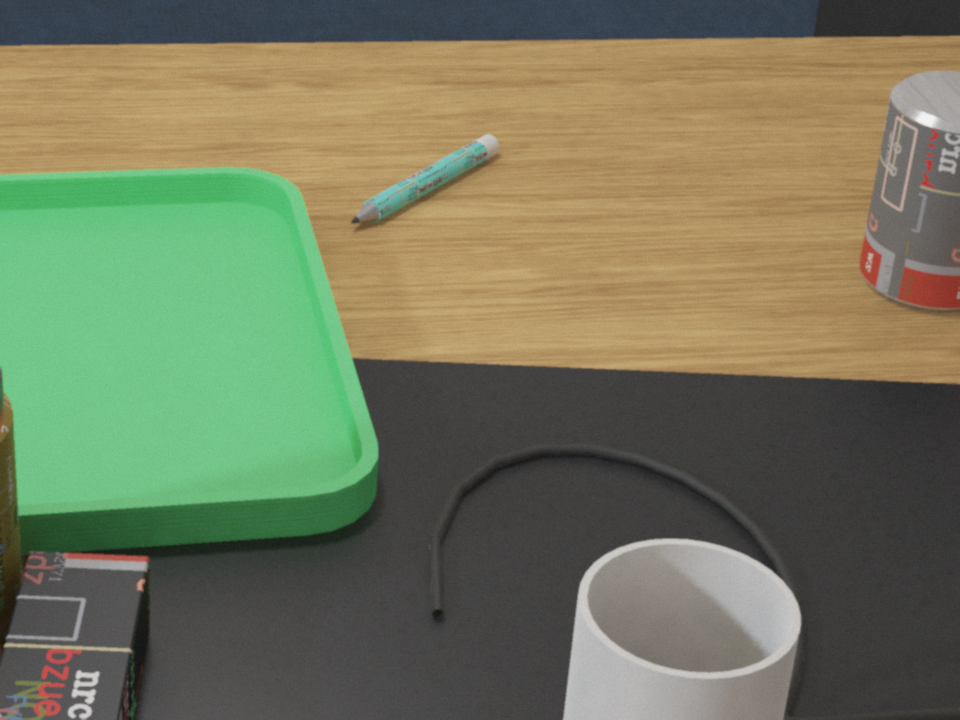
- The marker at column 427, row 180 vs the mug at column 682, row 630: is the first one farther from the camera?
- Yes
- Please compare the surface at column 662, row 79 and the surface at column 651, row 576 and say which is nearer to the camera.
- It looks like the surface at column 651, row 576 is nearer.
- depth of the surface at column 370, row 579
- About 0.915 meters.
- Tell me the distance from the viewpoint to the surface at column 45, row 541.
- I'd estimate 0.911 meters.
- At what distance from the camera does the surface at column 264, row 126 appear?
- It's about 1.280 meters away.
- Next, the distance between the mug at column 682, row 630 and the marker at column 427, row 180.
- That's roughly 0.478 meters.
